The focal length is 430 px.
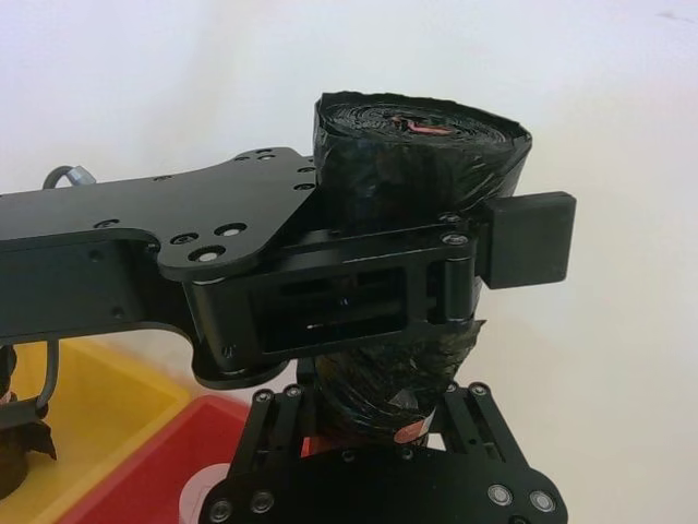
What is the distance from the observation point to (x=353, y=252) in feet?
0.270

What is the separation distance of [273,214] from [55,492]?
0.372 meters

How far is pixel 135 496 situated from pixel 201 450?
0.214ft

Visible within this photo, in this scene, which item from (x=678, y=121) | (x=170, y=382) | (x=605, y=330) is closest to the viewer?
(x=678, y=121)

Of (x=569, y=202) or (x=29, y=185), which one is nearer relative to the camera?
(x=569, y=202)

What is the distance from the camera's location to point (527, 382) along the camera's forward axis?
0.267m

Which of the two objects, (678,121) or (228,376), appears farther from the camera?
(678,121)

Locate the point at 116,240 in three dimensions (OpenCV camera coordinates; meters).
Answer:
(-0.045, -0.004, 0.083)

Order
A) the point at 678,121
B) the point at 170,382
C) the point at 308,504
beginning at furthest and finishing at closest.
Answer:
the point at 170,382 > the point at 678,121 > the point at 308,504

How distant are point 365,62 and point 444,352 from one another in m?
0.190

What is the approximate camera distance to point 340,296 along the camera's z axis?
0.087m

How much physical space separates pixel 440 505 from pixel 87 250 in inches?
3.65

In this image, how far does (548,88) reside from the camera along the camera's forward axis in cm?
21.5

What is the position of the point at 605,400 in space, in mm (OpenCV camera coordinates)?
(154, 82, 252)

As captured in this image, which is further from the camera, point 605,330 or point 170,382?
point 170,382

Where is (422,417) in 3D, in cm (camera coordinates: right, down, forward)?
(2.3, 4.6, 12.8)

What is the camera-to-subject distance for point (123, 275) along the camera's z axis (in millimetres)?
86

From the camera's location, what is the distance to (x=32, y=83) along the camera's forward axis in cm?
34.0

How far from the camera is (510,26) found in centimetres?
21.3

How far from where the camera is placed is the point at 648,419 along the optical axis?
246mm

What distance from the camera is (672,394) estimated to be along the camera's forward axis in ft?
0.777

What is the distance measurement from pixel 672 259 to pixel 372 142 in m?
0.208
